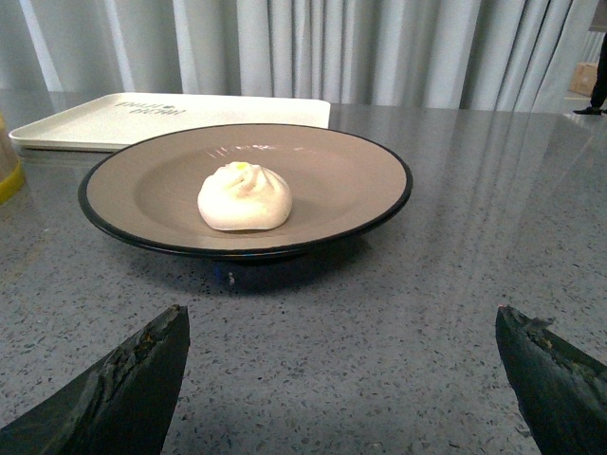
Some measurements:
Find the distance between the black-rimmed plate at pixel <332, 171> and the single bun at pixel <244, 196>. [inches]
4.5 inches
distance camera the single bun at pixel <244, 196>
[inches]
8.8 inches
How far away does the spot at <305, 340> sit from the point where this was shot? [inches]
7.7 inches
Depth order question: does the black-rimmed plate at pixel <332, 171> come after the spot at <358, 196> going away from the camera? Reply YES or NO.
YES
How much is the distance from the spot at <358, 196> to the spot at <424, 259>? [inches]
2.5 inches
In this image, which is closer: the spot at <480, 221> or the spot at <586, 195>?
The spot at <480, 221>
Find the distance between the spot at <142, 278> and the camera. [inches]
9.4 inches
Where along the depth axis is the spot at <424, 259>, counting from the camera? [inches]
10.3 inches
